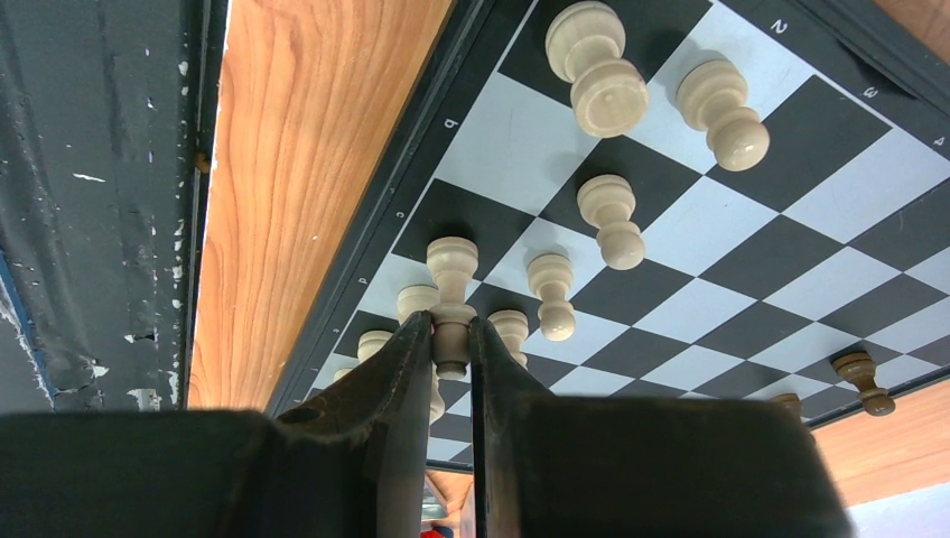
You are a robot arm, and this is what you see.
L/R offset from the gripper to the black-white checkered board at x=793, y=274 (m; use signs: + is right) = 0.127
the black-white checkered board approach-axis distance ahead of gripper (m) = 0.031
